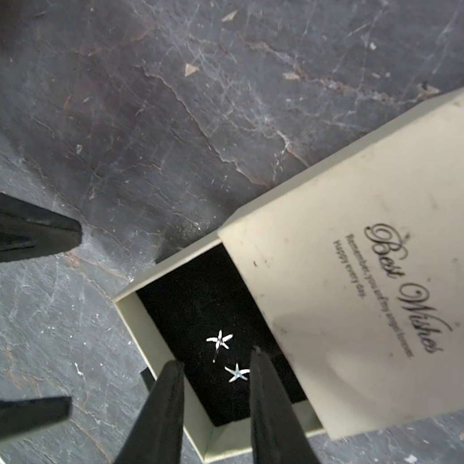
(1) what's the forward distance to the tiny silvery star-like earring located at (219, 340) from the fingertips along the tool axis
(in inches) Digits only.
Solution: 1.1
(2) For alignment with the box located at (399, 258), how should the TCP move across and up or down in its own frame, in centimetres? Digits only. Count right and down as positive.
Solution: [5.3, -3.8]
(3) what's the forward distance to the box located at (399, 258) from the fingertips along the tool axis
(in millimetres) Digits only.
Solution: 10
